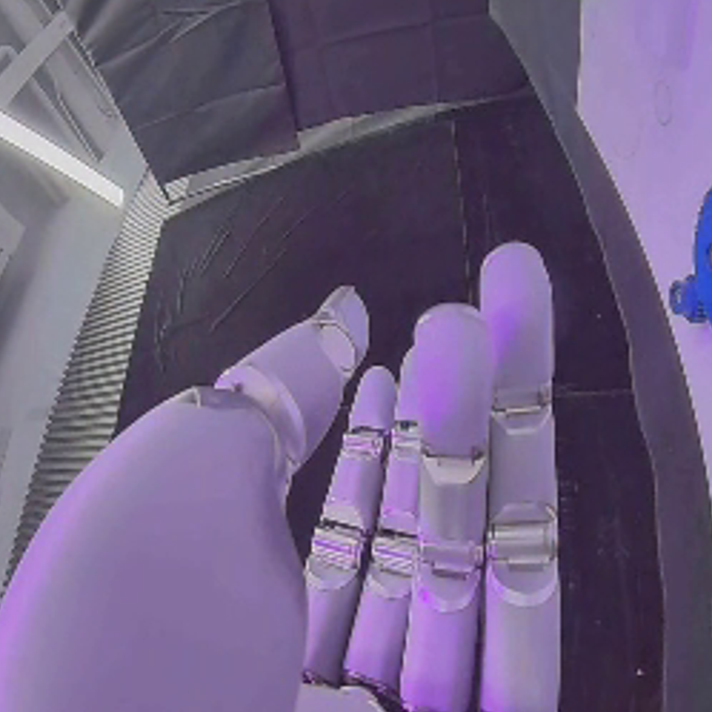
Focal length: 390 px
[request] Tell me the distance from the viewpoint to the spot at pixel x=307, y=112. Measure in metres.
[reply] 1.29 m
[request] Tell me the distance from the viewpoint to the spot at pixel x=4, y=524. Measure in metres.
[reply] 0.97 m
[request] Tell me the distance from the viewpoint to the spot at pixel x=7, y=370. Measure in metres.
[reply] 1.33 m
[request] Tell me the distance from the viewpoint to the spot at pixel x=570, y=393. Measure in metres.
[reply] 0.77 m
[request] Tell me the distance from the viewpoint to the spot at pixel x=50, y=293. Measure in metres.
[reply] 1.57 m
